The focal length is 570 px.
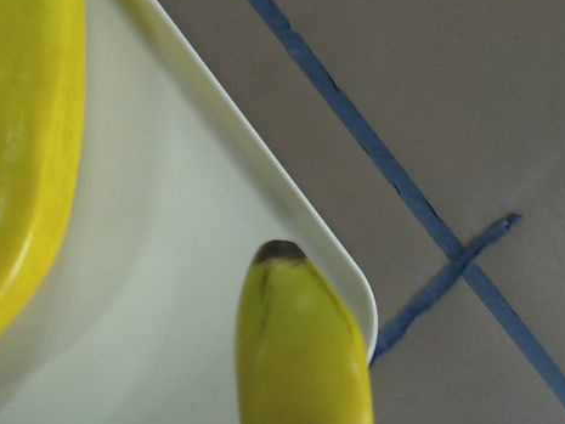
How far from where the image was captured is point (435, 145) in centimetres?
27.6

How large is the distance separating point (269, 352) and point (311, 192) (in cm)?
15.0

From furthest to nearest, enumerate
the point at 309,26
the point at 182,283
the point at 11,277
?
the point at 309,26 > the point at 182,283 > the point at 11,277

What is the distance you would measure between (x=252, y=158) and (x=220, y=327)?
74mm

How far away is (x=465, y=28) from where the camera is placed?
28.8 cm

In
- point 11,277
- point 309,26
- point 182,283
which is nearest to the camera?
point 11,277

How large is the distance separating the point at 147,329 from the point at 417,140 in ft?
0.500

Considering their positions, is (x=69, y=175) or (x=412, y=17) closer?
(x=69, y=175)

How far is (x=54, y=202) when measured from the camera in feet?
0.665

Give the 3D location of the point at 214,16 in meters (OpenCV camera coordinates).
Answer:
(-0.031, -0.088, 0.254)

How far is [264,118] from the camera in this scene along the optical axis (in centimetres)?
25.5

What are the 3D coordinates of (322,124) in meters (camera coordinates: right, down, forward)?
(0.018, -0.040, 0.262)

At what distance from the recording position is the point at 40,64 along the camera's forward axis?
0.645ft

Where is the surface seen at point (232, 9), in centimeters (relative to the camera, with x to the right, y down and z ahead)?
(-2.3, -9.2, 25.7)

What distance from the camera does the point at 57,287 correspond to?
0.734ft

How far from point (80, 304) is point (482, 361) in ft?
0.610

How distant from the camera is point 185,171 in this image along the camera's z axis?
241 mm

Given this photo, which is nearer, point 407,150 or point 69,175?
point 69,175

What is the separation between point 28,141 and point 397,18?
181 mm

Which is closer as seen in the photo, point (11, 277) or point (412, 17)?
point (11, 277)

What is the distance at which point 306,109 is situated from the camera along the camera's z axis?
261mm

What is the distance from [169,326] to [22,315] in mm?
57

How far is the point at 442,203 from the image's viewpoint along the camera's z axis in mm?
274
